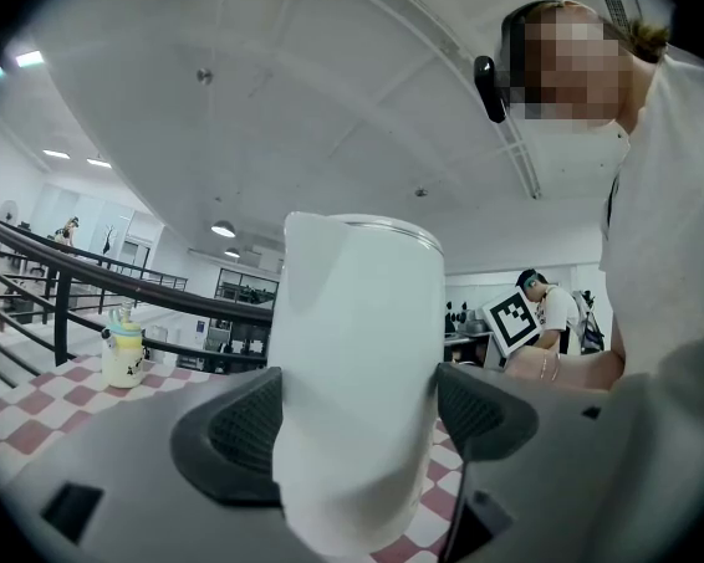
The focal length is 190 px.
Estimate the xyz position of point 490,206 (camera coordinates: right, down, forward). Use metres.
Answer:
(2.727, -1.473, 3.019)

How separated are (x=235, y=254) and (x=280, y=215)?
2.25 metres

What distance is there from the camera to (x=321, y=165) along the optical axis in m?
2.98

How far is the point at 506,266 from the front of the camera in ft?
8.95

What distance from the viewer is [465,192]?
2913 millimetres

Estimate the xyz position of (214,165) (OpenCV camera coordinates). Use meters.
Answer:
(-2.729, -2.257, 2.879)

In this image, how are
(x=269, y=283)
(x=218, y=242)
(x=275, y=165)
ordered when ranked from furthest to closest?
1. (x=269, y=283)
2. (x=218, y=242)
3. (x=275, y=165)

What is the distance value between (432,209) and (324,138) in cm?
256.1

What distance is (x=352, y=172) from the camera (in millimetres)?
3052

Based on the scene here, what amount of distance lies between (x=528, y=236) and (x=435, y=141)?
2257mm

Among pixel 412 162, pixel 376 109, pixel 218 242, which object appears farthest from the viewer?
pixel 218 242

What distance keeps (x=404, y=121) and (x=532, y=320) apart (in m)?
2.83

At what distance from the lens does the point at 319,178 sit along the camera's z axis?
3.29 meters

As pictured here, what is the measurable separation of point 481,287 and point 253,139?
619.6 cm

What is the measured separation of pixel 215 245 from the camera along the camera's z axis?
19.313 feet

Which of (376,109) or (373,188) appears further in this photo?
(373,188)

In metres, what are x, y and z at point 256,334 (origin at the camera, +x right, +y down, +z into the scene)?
(-3.921, 2.209, 7.171)

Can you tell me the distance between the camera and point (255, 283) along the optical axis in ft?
22.12

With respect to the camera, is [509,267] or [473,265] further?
[473,265]

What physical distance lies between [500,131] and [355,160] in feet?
7.17

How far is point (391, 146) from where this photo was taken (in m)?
2.39

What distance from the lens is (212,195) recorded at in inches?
147.75

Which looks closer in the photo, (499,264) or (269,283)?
(499,264)
